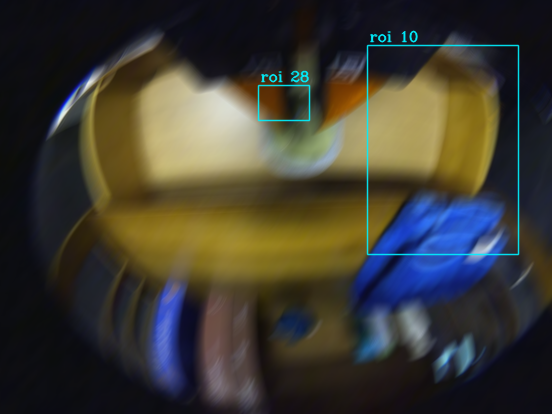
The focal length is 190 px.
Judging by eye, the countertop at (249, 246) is 0.176 meters from the camera.
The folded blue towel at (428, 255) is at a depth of 0.120 meters.
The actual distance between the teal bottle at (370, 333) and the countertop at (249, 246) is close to 0.262 meters.
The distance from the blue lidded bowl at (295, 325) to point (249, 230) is 0.204 meters.
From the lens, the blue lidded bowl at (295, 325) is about 0.234 meters away.
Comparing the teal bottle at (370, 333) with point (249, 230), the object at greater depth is the teal bottle at (370, 333).
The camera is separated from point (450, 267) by 0.123 meters.
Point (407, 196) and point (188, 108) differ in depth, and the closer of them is point (407, 196).
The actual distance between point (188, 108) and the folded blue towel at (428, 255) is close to 0.338 meters.
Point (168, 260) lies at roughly 0.197 meters from the camera.
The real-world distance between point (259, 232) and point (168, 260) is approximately 0.136 meters.
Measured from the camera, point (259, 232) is 0.164 meters away.
